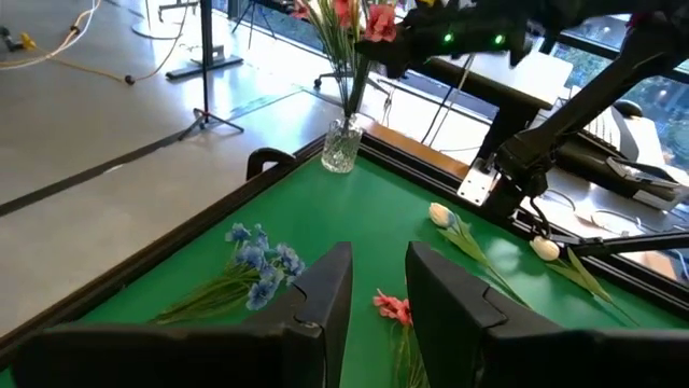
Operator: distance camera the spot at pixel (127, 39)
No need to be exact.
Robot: 2.9 m.
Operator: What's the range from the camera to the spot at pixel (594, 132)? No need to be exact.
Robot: 0.9 m.
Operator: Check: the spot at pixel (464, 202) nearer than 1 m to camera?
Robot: Yep.
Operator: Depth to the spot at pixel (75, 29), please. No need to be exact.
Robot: 2.8 m.
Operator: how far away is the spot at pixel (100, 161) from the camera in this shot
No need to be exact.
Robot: 1.8 m.
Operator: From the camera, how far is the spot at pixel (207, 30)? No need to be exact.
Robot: 2.5 m.
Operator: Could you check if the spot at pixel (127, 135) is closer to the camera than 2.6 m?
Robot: Yep.
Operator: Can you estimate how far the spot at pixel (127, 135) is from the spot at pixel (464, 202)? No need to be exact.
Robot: 2.0 m.
